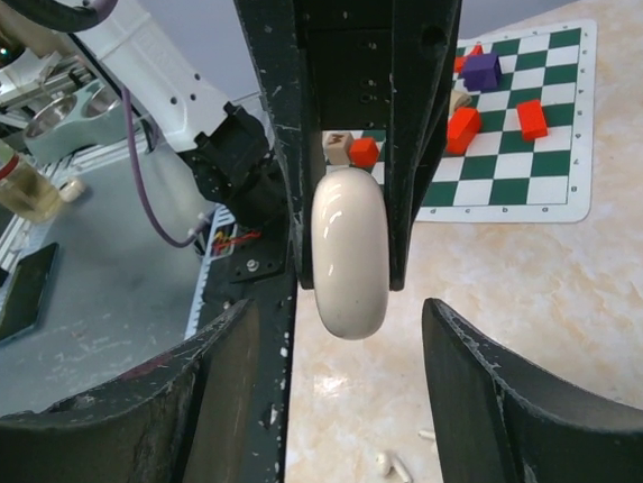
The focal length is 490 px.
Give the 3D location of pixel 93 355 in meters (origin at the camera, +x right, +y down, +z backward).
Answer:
(-0.268, 0.135, -0.588)

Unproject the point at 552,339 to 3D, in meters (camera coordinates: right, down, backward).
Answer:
(0.185, 0.079, -0.376)

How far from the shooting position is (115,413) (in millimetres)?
67

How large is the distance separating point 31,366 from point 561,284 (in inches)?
24.45

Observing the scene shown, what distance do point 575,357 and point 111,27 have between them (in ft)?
1.557

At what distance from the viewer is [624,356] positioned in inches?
13.56

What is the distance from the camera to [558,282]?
40.2 cm

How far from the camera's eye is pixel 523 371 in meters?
0.088

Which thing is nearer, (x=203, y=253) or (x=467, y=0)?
(x=203, y=253)

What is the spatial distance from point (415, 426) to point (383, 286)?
11.02 inches

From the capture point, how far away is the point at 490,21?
2.378 feet

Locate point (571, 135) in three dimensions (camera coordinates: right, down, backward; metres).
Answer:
(0.264, -0.112, -0.493)

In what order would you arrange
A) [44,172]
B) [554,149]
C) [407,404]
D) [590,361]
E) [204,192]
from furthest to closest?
1. [44,172]
2. [204,192]
3. [554,149]
4. [407,404]
5. [590,361]

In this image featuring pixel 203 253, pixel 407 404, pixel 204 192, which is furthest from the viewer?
pixel 203 253

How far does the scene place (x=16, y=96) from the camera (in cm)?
128.0

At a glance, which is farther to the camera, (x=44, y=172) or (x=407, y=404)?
(x=44, y=172)

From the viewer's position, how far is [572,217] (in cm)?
43.4

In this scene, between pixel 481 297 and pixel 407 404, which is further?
pixel 481 297

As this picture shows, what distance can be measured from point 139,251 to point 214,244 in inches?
5.16

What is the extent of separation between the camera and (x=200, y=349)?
101mm

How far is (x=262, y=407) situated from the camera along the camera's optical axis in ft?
1.485

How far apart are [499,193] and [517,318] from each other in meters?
0.145

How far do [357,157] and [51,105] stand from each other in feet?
2.555
